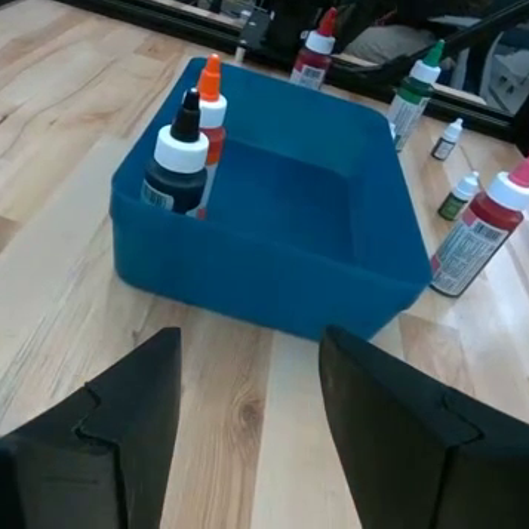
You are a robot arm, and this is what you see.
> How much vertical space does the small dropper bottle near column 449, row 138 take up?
41 mm.
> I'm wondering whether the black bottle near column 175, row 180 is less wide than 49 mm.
Yes.
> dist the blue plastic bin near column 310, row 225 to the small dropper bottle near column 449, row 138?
281 mm.
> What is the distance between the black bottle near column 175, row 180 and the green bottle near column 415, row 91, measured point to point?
383 mm.
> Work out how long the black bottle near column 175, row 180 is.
54 mm.
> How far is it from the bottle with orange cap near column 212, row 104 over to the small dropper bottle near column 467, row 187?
289 mm.
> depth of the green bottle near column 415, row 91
515 mm.
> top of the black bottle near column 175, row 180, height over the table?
111 mm.
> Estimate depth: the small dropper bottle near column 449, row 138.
562 mm.
